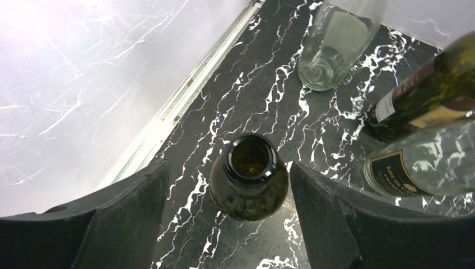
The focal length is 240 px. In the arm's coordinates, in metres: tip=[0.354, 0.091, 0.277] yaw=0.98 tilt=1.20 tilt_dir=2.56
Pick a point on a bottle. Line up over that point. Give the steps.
Bottle: at (259, 183)
Spot straight below the gripper: (229, 165)
Error right in the image ≈ 0.016 m
Error up in the image ≈ -0.015 m
Image right, in the arm's axes = (cos(yaw), sin(yaw)) = (cos(0.98), sin(0.98)) = (0.557, 0.830)
Image up, in the arm's axes = (-sin(yaw), cos(yaw)) = (-0.830, 0.557)
Move = error right × image right + error up × image up = 0.016 × (0.557, 0.830) + (-0.015) × (-0.830, 0.557) = (0.021, 0.005) m
Target = tip + move = (0.354, 0.091) + (0.021, 0.005) = (0.375, 0.096) m
Length of the move = √(0.021² + 0.005²) = 0.022 m
Already lined up (within 0.02 m)? 0.022 ≥ 0.02, so no
